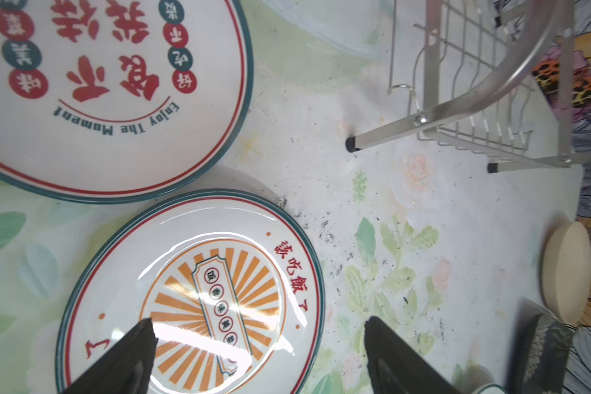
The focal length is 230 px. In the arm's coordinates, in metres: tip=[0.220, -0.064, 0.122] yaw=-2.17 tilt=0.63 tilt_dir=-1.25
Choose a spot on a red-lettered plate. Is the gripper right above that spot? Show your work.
Red-lettered plate: pixel (92, 107)
Going straight down, the gripper lands at: (205, 268)
Error right in the picture ≈ -0.078 m
Error up in the picture ≈ 0.111 m
Picture right, in the arm's axes = (cos(yaw), sin(yaw)) = (cos(-2.17), sin(-2.17)) = (-0.564, -0.826)
Picture up, in the arm's axes = (-sin(yaw), cos(yaw)) = (0.826, -0.564)
Move = error right × picture right + error up × picture up = -0.078 × (-0.564, -0.826) + 0.111 × (0.826, -0.564) = (0.136, 0.002) m
Goal = tip + move = (0.220, -0.064) + (0.136, 0.002) = (0.356, -0.062) m
Distance to move = √(0.136² + 0.002²) = 0.136 m
Lined up (within 0.02 m)? 0.136 ≥ 0.02, so no
